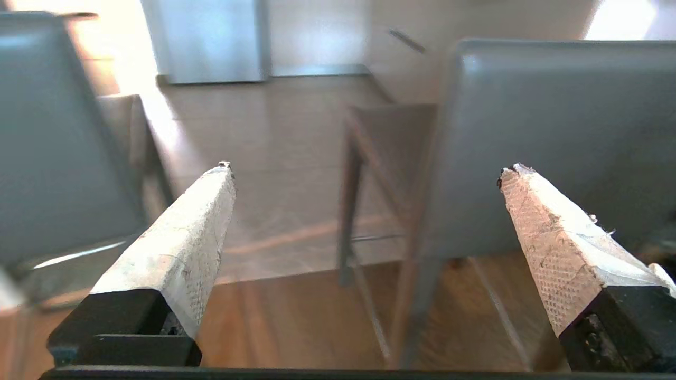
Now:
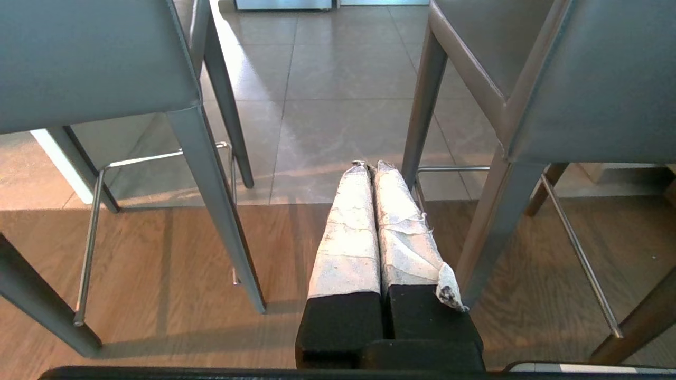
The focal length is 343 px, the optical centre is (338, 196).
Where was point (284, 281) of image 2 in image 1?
[234, 365]
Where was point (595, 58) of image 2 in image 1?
[456, 195]
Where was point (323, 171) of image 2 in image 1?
[266, 245]
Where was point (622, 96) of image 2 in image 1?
[481, 214]
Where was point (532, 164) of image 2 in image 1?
[431, 261]
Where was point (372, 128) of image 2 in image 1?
[309, 197]
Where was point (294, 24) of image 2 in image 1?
[228, 97]
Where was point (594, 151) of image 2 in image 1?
[473, 248]
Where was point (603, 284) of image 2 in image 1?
[520, 324]
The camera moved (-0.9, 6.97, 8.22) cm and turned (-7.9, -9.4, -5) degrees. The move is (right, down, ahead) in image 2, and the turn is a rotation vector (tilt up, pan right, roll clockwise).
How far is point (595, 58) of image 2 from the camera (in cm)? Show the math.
Match in image 1: (456, 195)
Lens distortion: small
Corrected for the turn = (456, 195) rotated by (7.9, 9.4, 5) degrees = (526, 159)
Parallax in y = 159 - 58 = 101 px
Pixels from centre = 159 - 196 = -37 px
Depth = (focal length · move down - pixels from centre · move ahead) / parallax = (343 · 6.97 - (-37) · 8.22) / 101 = (2390.71 - (-304.14)) / 101 = 2694.85 / 101 = 26.7 cm
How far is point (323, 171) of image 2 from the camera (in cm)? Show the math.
Match in image 1: (266, 245)
Lens distortion: small
Corrected for the turn = (266, 245) rotated by (7.9, 9.4, 5) degrees = (322, 193)
Parallax in y = 193 - 171 = 22 px
Pixels from centre = 193 - 196 = -3 px
Depth = (focal length · move down - pixels from centre · move ahead) / parallax = (343 · 6.97 - (-3) · 8.22) / 22 = (2390.71 - (-24.66)) / 22 = 2415.37 / 22 = 109.8 cm
